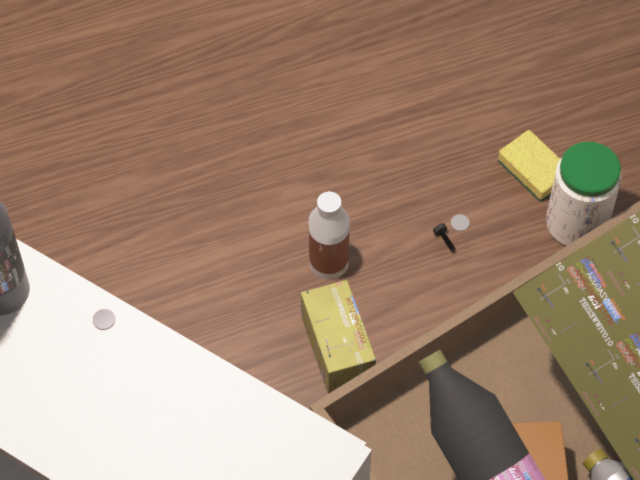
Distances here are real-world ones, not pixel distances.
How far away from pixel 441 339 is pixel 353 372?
0.391 feet

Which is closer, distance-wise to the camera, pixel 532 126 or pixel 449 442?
pixel 449 442

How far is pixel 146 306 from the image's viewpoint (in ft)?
7.555

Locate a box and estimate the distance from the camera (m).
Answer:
(336, 334), 2.203 m

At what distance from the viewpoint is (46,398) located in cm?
173.6

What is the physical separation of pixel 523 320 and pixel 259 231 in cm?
37.4

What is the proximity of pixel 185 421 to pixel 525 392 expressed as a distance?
647 millimetres

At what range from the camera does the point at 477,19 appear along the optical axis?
8.327ft

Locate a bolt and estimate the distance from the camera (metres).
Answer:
[441,232], 2.344 metres

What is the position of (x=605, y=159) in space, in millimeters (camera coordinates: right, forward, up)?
(366, 2245, 103)

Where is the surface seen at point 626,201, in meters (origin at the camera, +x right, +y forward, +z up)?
(0.417, 2.382, 0.052)

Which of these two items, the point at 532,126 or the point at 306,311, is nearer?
the point at 306,311

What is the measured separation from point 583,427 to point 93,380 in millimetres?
734

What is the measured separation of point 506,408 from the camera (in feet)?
7.298

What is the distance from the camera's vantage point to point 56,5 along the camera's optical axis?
8.375ft

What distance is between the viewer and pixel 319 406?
214.8cm

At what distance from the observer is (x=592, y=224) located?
228.8 cm

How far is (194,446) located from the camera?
171.0 cm
